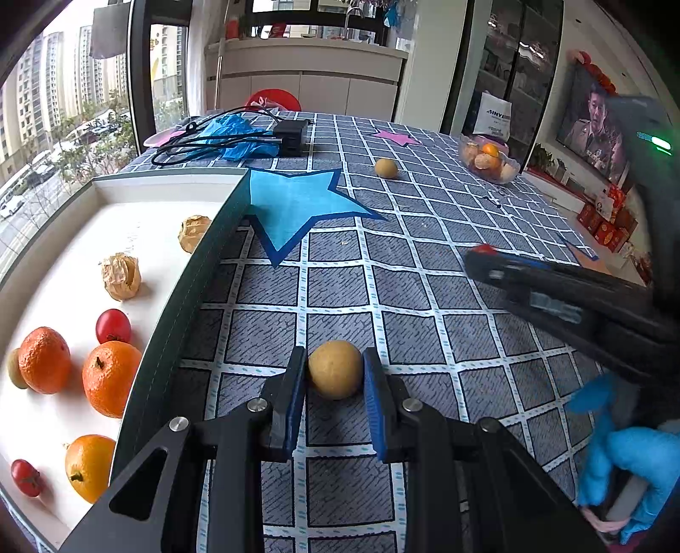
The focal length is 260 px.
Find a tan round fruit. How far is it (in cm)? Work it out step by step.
Location: (336, 365)
Opposite edges: (309, 374), (362, 365)
Size in the image = √((362 − 309)² + (374 − 365)²) = 54 px
Physical size ≈ 2.3 cm
Depth = focal length × physical size / size in the image = 260 × 2.3 / 54 = 11.1 cm
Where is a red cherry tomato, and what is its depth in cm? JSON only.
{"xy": [111, 327], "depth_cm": 10.0}
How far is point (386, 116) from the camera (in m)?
1.313
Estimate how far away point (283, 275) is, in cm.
16.6
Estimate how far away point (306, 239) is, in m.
0.194
